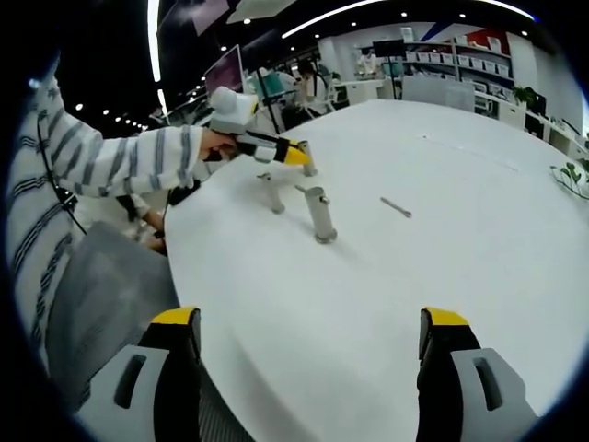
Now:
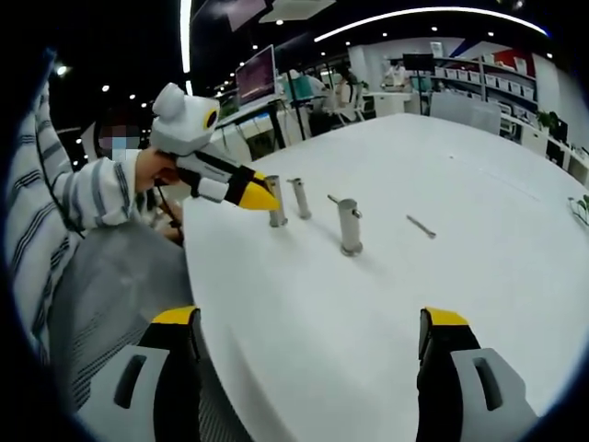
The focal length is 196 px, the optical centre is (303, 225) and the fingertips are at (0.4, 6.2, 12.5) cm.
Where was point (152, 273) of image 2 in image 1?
[142, 285]
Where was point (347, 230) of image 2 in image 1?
[318, 218]
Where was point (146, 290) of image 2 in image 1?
[139, 300]
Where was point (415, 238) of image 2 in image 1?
[390, 219]
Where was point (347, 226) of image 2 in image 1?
[317, 214]
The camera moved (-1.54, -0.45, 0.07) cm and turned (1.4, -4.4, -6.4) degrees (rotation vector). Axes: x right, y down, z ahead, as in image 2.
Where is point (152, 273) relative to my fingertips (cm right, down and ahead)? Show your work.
Same point in image 1: (142, 285)
Lens distortion: too large to triangulate
Estimated depth ≈ 21.1 cm
Right of the camera ≈ -21.6 cm
Down from the camera ≈ 7.0 cm
From the fingertips = (right, down, depth) - fingertips = (-21.6, 7.0, 21.1) - (0.4, 6.2, 12.5) = (-22.0, 0.8, 8.6) cm
If I closed now, would that point be between the fingertips? no
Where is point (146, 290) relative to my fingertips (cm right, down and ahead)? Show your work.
Same point in image 1: (139, 300)
Lens distortion: too large to triangulate
Estimated depth ≈ 18.4 cm
Right of the camera ≈ -20.6 cm
Down from the camera ≈ 8.6 cm
From the fingertips = (right, down, depth) - fingertips = (-20.6, 8.6, 18.4) - (0.4, 6.2, 12.5) = (-21.0, 2.4, 5.9) cm
If I closed now, would that point be between the fingertips? no
